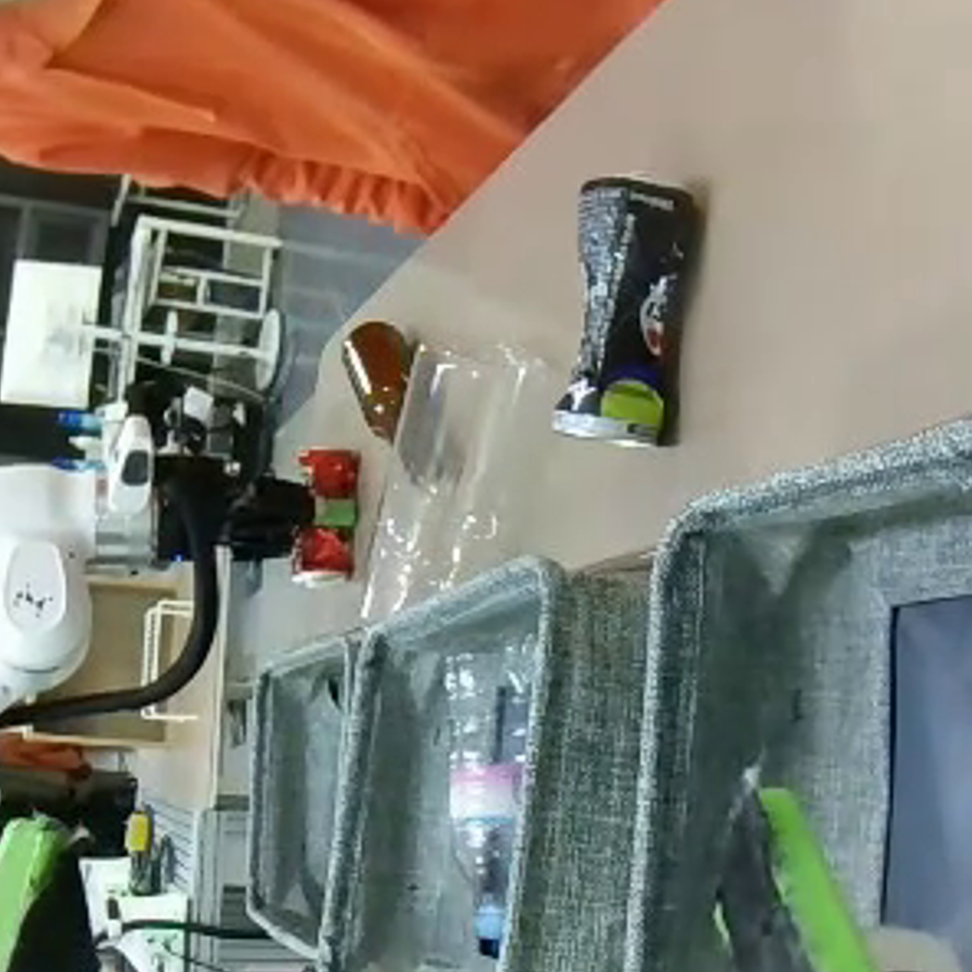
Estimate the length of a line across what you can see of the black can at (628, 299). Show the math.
Actual size ~ 12.7 cm
Edges: (611, 443), (643, 179)
Size in pixels = sqrt((643 - 611)**2 + (443 - 179)**2) = 266 px
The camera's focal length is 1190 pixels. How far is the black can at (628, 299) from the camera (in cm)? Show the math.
Depth = focal length * actual size / size in pixels = 1190 * 12.7 / 266 = 56.8 cm
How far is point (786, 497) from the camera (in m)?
0.35
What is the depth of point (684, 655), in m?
0.40
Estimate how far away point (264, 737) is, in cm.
102.9
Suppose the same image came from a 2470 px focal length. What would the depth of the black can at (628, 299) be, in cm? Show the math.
Depth = focal length * actual size / size in pixels = 2470 * 12.7 / 266 = 117.9 cm
